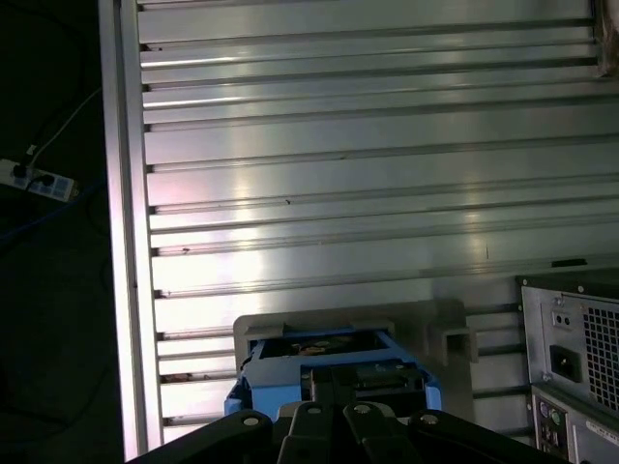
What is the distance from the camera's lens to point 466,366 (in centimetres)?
35.9

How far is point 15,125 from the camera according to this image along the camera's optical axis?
3.852 ft

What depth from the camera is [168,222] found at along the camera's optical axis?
0.363 meters

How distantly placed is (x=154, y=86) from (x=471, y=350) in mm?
380

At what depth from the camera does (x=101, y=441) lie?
3.761 ft

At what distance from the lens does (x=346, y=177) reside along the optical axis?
368 mm

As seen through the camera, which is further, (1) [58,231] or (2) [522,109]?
(1) [58,231]

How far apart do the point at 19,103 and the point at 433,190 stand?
135.1cm

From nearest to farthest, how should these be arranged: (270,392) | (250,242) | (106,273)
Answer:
(270,392) → (250,242) → (106,273)

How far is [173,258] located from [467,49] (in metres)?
0.352

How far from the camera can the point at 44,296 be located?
1148 mm

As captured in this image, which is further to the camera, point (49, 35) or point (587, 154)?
point (49, 35)

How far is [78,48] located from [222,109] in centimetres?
113.7

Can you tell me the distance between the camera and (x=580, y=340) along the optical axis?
0.991ft

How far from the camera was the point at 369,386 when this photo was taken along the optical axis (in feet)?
0.685

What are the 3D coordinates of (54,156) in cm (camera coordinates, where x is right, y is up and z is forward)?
(-78.1, 25.2, 117.0)

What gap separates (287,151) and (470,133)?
0.588 feet

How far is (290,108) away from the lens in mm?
369

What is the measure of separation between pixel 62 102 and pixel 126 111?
1045mm

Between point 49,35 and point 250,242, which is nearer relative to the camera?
point 250,242

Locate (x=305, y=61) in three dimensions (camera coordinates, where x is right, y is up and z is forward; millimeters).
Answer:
(-3, 172, 371)

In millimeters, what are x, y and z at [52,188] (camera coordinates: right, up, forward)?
(-775, 148, 1152)

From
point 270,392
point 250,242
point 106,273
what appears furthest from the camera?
point 106,273
